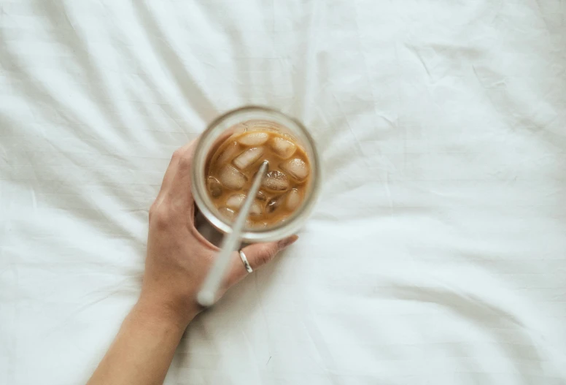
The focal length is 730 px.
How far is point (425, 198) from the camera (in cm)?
54.8
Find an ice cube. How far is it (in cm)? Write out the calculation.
Pixel: (239, 201)
Edge pixels: (226, 199), (262, 210)
Size in pixels = √((262 − 226)² + (210 − 199)²) = 38 px
Physical size ≈ 2.6 cm
Depth = focal length × physical size ÷ size in pixels = 730 × 2.6 ÷ 38 = 49.9 cm
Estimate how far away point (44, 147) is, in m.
0.556
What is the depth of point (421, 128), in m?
0.550
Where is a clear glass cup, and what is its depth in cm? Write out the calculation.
Pixel: (238, 126)
Edge pixels: (226, 113), (289, 234)
Size in pixels = √((289 − 226)² + (234 − 113)²) = 136 px
Physical size ≈ 9.0 cm
Depth = focal length × physical size ÷ size in pixels = 730 × 9.0 ÷ 136 = 48.3 cm
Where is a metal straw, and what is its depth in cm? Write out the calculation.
Pixel: (230, 244)
Edge pixels: (203, 305), (266, 161)
Size in pixels = √((266 − 203)² + (305 − 161)²) = 157 px
Physical size ≈ 9.7 cm
Depth = focal length × physical size ÷ size in pixels = 730 × 9.7 ÷ 157 = 45.1 cm
